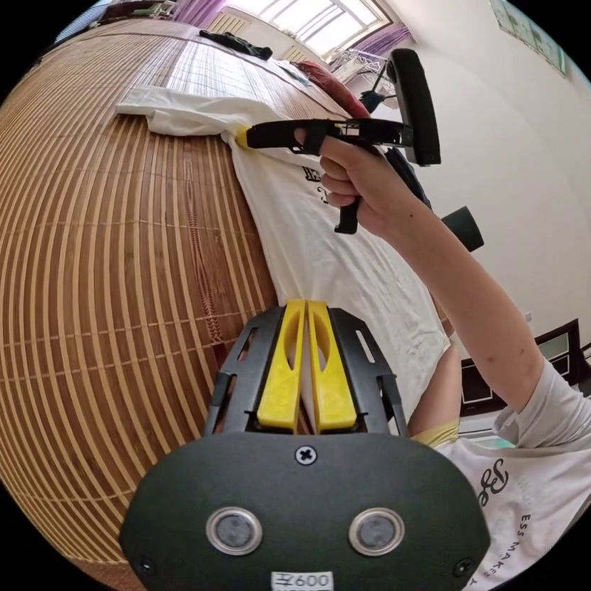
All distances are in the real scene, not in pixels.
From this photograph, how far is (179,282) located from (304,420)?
0.176 m

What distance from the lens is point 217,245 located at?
19.0 cm

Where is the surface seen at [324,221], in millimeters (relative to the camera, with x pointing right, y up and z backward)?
(45, 121, -314)

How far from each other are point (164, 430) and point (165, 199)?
0.204m

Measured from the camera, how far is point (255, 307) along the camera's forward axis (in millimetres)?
195

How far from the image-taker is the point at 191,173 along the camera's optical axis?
0.195 m

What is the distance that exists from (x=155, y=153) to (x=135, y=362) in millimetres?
226

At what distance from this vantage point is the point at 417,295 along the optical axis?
0.530 metres

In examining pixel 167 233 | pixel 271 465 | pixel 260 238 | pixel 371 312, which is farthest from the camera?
pixel 371 312

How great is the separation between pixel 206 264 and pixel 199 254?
0.013 metres

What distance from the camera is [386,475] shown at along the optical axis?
3.6 cm

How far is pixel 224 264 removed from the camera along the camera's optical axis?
0.619ft

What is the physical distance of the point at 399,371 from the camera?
330 millimetres

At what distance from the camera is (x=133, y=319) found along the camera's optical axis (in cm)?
12.1

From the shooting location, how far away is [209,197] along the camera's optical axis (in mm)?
202

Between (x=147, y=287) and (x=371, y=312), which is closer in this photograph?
(x=147, y=287)

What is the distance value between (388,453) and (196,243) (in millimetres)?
203

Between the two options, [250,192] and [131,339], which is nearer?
[131,339]

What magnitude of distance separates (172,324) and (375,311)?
308mm

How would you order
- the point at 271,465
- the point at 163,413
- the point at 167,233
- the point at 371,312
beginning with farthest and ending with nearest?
the point at 371,312 → the point at 167,233 → the point at 163,413 → the point at 271,465

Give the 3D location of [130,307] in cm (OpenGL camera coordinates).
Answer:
(-12.5, -0.8, -12.2)

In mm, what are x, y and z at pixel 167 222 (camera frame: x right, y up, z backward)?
(-121, 70, -162)

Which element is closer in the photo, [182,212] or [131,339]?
[131,339]
